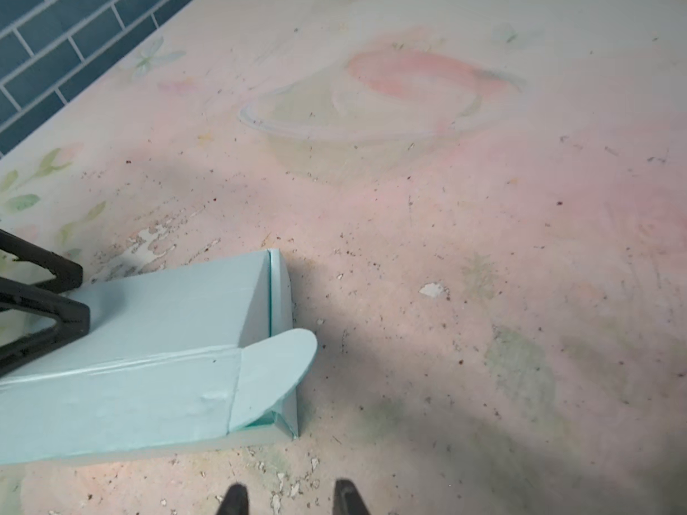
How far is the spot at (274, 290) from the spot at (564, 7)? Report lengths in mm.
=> 416
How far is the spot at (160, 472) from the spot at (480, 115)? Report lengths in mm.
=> 355
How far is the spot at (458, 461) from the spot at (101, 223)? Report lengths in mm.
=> 357
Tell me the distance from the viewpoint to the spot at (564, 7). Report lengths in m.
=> 0.432
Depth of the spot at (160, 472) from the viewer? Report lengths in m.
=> 0.204
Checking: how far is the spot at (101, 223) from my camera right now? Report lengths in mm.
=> 346
